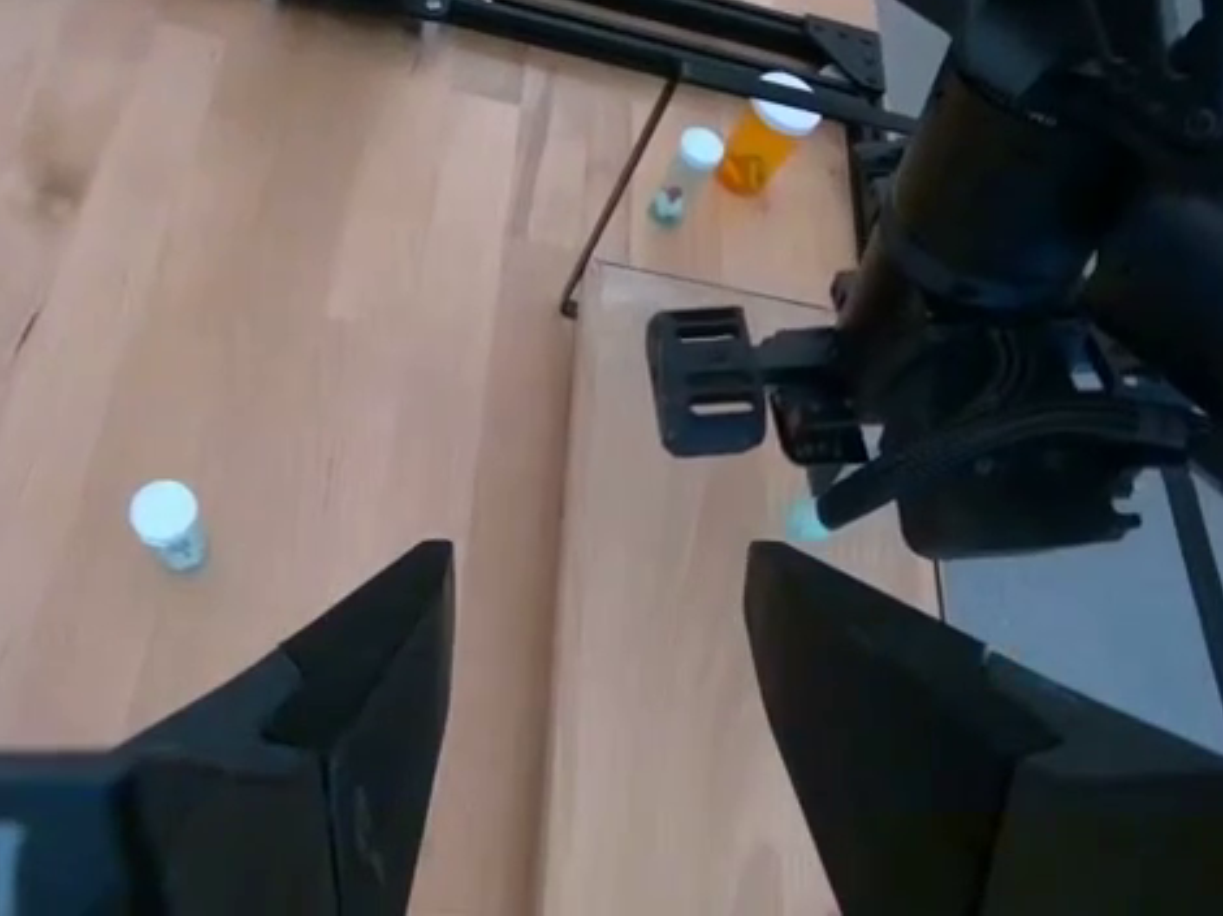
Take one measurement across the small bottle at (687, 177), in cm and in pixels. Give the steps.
Actual size ~ 6.7 cm
Endpoints: (667, 224), (708, 131)
Apparent size = sqrt((708 - 667)**2 + (224 - 131)**2) = 102 px
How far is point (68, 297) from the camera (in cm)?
44.1
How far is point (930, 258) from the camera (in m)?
0.234
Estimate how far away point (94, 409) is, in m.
0.421
